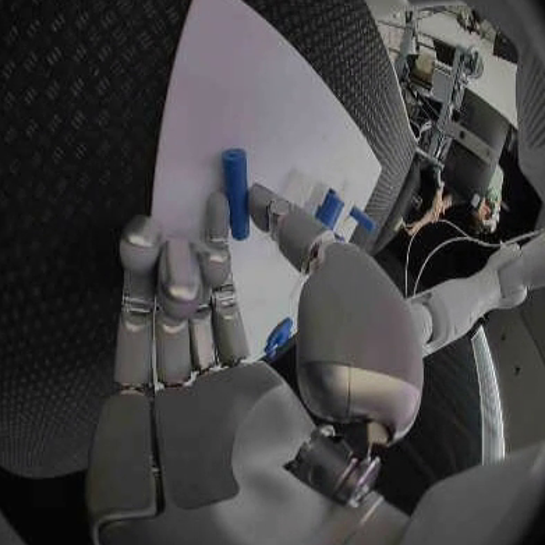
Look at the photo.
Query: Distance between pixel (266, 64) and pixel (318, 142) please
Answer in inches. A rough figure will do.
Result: 3 inches
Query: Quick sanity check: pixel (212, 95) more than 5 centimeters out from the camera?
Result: yes
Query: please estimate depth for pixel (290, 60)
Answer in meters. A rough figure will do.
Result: 0.09 meters
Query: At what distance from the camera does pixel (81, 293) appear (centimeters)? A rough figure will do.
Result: 8 centimeters
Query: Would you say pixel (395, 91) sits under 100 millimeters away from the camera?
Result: no
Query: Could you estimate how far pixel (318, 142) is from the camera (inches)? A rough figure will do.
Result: 6 inches
